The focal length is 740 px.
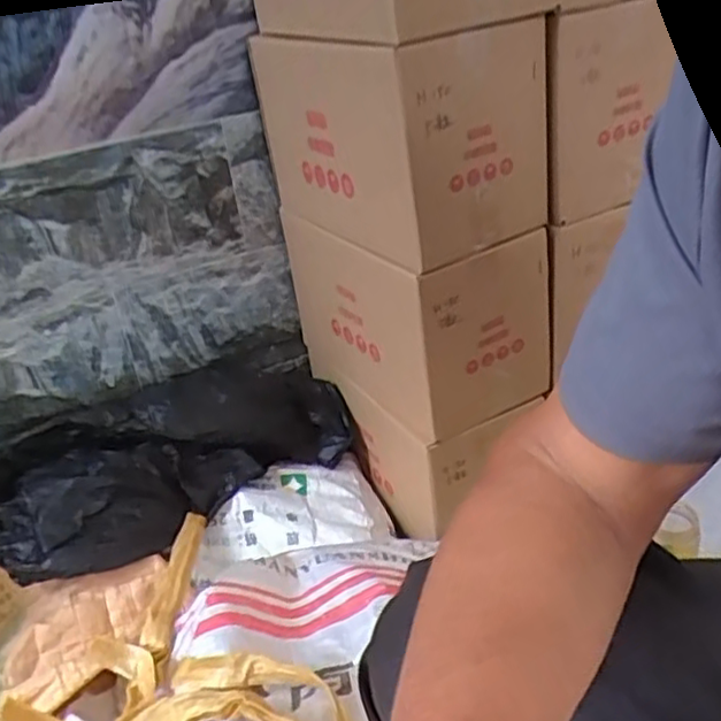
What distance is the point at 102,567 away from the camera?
927mm

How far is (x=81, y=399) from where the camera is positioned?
1.106m

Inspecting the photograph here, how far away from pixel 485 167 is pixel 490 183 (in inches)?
0.81

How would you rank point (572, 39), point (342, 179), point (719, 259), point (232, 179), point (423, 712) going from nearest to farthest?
point (423, 712), point (719, 259), point (572, 39), point (342, 179), point (232, 179)

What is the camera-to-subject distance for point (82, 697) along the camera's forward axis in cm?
85.1

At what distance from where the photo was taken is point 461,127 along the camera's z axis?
2.725ft

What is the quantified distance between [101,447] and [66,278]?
0.241 meters

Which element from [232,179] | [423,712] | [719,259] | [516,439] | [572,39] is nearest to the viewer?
[423,712]

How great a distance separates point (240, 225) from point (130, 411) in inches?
14.43

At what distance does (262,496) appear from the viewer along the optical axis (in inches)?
41.85

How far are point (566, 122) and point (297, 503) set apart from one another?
0.630m

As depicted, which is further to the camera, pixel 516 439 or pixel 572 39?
pixel 572 39

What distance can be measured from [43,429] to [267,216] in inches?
19.92

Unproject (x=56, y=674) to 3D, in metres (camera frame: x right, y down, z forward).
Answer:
(-0.346, 0.358, 0.840)

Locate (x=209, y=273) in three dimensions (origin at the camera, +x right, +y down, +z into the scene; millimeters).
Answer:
(-244, -141, 1193)

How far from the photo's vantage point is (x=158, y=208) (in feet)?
3.650

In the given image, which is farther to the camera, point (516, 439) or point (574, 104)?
point (574, 104)

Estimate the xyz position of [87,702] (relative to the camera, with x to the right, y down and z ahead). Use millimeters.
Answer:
(-317, 397, 857)

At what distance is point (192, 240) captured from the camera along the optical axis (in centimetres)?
116.0

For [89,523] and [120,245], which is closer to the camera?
[89,523]

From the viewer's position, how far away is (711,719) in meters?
0.359

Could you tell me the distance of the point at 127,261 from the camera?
1.095m

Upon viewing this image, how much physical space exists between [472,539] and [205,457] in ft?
2.572
